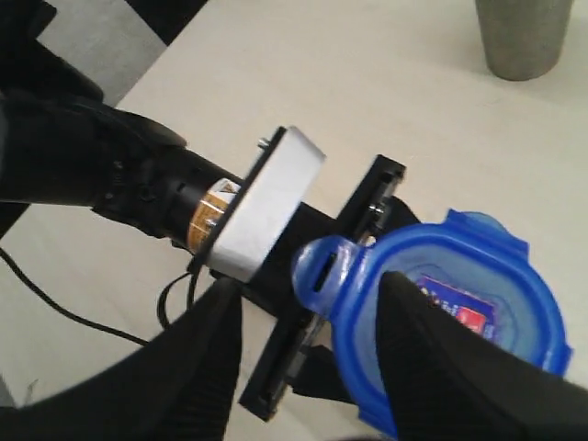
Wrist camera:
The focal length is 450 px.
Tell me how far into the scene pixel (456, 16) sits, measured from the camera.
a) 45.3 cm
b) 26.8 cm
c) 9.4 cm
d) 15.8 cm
a) 45.3 cm
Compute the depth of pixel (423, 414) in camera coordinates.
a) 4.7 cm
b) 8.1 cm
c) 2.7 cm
b) 8.1 cm
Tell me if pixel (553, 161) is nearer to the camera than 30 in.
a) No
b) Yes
b) Yes
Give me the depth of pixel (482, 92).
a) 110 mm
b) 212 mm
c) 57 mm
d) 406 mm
d) 406 mm
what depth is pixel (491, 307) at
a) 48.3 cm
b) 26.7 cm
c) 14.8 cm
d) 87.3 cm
c) 14.8 cm
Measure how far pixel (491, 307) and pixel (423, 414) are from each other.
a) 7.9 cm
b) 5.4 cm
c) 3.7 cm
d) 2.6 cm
a) 7.9 cm
